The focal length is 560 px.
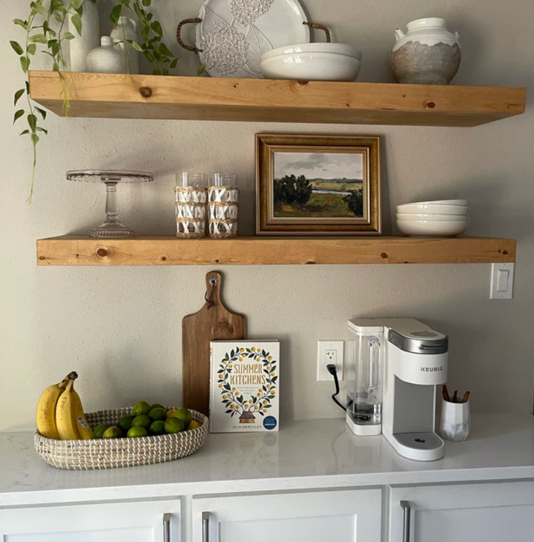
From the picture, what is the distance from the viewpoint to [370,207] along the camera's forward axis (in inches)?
66.9

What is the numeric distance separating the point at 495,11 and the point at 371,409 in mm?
1278

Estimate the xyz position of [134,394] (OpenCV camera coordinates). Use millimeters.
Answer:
(-403, 378, 1705)

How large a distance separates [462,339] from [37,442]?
4.25 feet

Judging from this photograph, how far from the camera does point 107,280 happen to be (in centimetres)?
166

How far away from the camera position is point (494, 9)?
1.73m

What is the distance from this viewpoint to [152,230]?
65.4 inches

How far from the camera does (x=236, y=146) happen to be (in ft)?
5.47

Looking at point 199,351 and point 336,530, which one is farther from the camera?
point 199,351

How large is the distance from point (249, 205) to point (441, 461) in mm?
891

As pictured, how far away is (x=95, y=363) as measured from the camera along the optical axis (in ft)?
5.50

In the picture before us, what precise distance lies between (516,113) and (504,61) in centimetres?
36

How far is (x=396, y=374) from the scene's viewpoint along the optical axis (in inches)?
60.6

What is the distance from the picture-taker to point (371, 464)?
145 cm

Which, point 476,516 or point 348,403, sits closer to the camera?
point 476,516

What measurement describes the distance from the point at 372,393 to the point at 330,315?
0.27 metres

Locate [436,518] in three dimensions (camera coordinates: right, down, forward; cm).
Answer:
(44, 64, 145)

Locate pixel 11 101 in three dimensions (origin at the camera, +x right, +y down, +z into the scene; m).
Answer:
(-0.72, -0.48, 1.58)

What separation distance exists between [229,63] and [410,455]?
1197mm

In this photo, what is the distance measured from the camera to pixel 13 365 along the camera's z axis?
1654mm

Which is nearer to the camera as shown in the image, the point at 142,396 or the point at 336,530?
the point at 336,530
